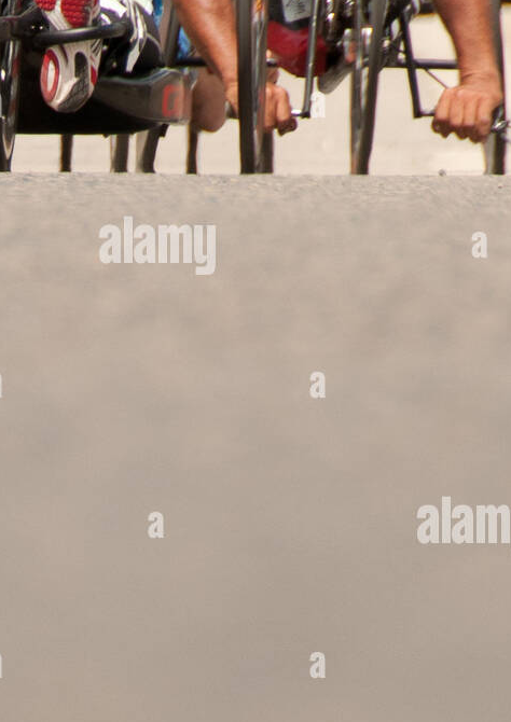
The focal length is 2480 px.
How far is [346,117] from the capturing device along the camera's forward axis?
12008 mm

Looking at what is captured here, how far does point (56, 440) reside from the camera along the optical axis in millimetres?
3810

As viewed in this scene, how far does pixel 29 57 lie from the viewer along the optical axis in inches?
211

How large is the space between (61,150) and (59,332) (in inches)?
108

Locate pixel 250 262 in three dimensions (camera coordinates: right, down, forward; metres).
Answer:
(-0.01, -0.17, 4.26)

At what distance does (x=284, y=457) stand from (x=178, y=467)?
0.16 metres

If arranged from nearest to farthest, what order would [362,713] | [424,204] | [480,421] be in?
[362,713] < [480,421] < [424,204]

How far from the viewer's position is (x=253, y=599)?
139 inches

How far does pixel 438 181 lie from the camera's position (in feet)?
16.7

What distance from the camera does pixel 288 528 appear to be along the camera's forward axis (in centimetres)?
366

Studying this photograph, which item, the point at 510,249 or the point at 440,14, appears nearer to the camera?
the point at 510,249

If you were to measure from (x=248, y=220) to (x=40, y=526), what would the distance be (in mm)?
942

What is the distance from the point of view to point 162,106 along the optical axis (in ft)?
18.1

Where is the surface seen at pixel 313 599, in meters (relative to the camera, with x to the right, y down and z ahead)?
(0.08, 0.34, 3.53)

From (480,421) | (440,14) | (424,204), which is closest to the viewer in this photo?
(480,421)

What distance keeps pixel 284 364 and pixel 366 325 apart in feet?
0.57

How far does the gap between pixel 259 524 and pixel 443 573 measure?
0.94 feet

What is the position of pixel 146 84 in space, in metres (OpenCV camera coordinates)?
(-0.24, -0.61, 5.43)

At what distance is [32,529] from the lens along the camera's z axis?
365 centimetres

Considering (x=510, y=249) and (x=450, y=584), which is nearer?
(x=450, y=584)

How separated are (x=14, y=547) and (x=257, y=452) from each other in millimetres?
437

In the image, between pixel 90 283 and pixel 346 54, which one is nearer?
pixel 90 283

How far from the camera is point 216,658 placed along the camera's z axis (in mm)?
3430
